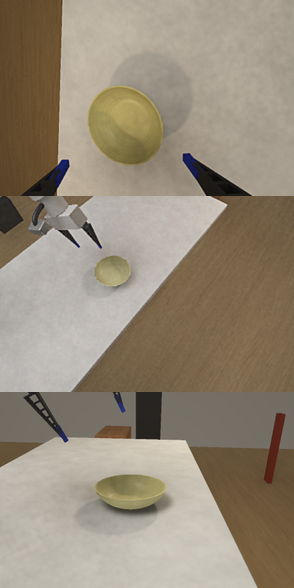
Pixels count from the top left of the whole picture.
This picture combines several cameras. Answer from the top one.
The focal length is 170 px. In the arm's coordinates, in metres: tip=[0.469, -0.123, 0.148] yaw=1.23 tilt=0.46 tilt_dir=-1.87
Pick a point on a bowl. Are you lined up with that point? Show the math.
Bowl: pixel (125, 125)
Spot straight below the gripper: (159, 121)
Gap right in the image ≈ -0.073 m
Gap up in the image ≈ -0.023 m
Image right, in the arm's axes = (cos(yaw), sin(yaw)) = (cos(1.23), sin(1.23)) = (0.334, 0.942)
Image up, in the arm's axes = (-sin(yaw), cos(yaw)) = (-0.942, 0.334)
Move = gap right × image right + gap up × image up = -0.073 × (0.334, 0.942) + (-0.023) × (-0.942, 0.334) = (-0.003, -0.076) m
Target = tip + move = (0.469, -0.123) + (-0.003, -0.076) = (0.466, -0.199) m
Distance to move = √((-0.003)² + (-0.076)²) = 0.076 m
Lined up (within 0.02 m)? 0.076 ≥ 0.02, so no
